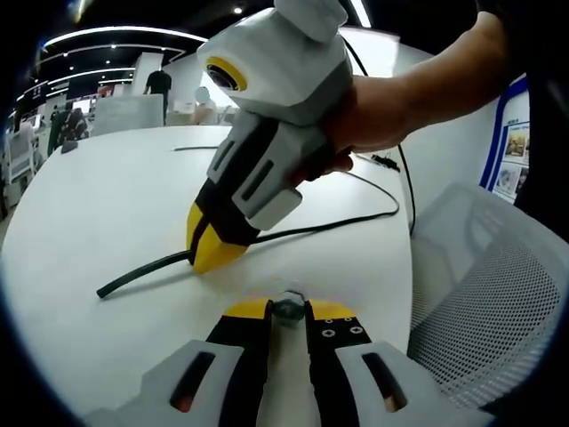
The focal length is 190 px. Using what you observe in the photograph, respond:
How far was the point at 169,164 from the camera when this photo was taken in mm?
325

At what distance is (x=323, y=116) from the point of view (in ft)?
0.291

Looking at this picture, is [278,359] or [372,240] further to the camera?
[372,240]

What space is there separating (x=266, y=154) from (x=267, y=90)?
3.9 cm

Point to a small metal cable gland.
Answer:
(286, 307)

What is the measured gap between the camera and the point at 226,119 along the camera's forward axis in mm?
3027

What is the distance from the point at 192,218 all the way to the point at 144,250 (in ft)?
0.204

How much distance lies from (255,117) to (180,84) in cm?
641.2

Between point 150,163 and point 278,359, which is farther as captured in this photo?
point 150,163

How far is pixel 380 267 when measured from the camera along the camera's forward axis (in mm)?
201

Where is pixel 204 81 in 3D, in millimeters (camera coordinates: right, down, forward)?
(-2165, -3482, 3606)

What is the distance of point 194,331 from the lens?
0.092 m

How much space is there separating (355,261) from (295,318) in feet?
0.385

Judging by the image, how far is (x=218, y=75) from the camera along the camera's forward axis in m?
0.073

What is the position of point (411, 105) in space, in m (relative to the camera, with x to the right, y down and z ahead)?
(0.082, -0.074, 0.089)

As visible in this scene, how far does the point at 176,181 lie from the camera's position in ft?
0.868

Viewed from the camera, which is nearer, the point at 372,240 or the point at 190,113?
the point at 372,240

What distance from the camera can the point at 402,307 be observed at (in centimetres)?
14.8
